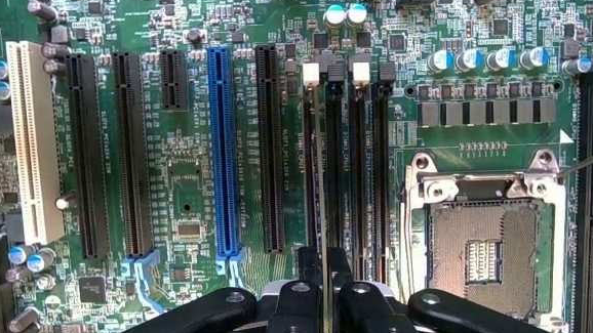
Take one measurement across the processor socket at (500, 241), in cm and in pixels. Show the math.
True size ≈ 7.7 cm
Endpoints: (400, 243), (566, 240)
Apparent size = sqrt((566 - 400)^2 + (243 - 240)^2) = 166 px
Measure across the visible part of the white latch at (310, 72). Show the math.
True size ≈ 1.0 cm
Endpoints: (310, 63), (310, 88)
Apparent size = 88 - 63 = 25 px
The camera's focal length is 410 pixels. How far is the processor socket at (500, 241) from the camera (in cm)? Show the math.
Depth = focal length * true size / apparent size = 410 * 7.7 / 166 = 19.0 cm
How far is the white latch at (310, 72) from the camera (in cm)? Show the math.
Depth = focal length * true size / apparent size = 410 * 1.0 / 25 = 16.4 cm
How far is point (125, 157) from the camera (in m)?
0.177
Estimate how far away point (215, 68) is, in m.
0.171
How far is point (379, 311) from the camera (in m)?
0.099
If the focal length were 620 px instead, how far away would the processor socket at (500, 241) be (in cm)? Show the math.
Depth = focal length * true size / apparent size = 620 * 7.7 / 166 = 28.8 cm
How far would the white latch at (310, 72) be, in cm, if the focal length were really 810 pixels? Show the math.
Depth = focal length * true size / apparent size = 810 * 1.0 / 25 = 32.4 cm
